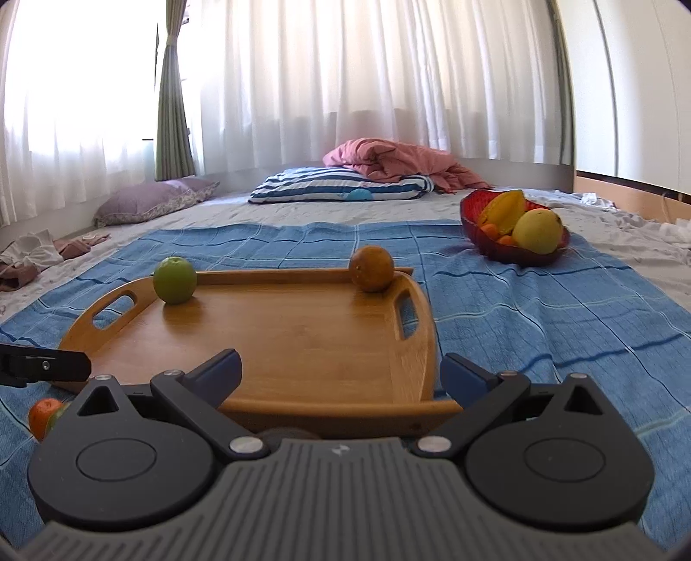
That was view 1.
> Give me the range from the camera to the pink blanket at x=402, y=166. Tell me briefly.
1142 mm or so.
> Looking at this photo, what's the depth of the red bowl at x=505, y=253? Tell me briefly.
Close to 461 mm.
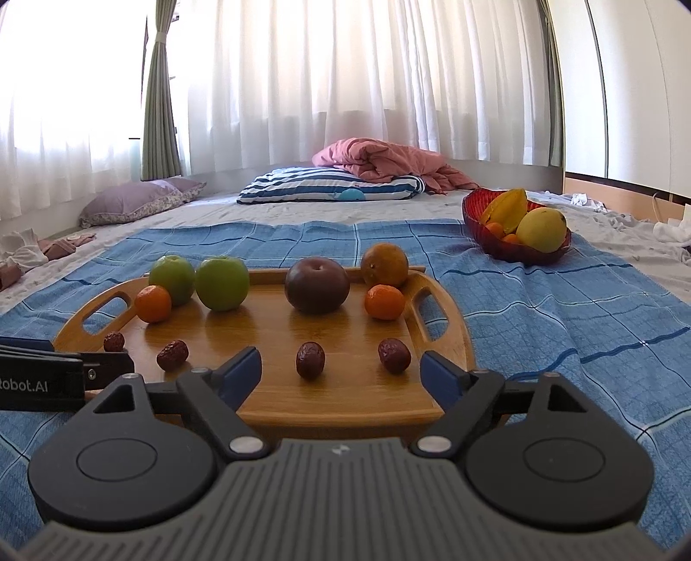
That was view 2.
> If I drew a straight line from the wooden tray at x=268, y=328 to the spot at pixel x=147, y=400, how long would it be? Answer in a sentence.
The distance is about 222 mm.
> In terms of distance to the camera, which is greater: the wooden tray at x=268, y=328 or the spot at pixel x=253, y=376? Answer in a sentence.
That's the wooden tray at x=268, y=328.
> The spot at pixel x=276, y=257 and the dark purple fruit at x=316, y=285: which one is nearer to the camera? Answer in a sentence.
The dark purple fruit at x=316, y=285 is closer.
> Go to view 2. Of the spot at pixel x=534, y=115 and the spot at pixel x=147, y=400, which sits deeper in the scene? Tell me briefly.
the spot at pixel x=534, y=115
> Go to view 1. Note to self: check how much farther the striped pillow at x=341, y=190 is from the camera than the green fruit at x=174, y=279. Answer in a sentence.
I'd say 802 mm.
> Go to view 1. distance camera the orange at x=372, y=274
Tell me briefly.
Estimated at 355 mm.
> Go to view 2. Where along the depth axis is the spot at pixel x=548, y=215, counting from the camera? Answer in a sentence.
Its depth is about 429 mm.
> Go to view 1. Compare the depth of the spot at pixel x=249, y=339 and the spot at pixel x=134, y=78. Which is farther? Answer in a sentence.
The spot at pixel x=134, y=78 is the more distant one.
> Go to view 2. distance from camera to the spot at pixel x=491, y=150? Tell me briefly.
Depth: 1546 mm.
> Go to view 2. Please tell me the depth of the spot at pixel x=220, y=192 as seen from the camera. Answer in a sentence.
It's about 1715 mm away.
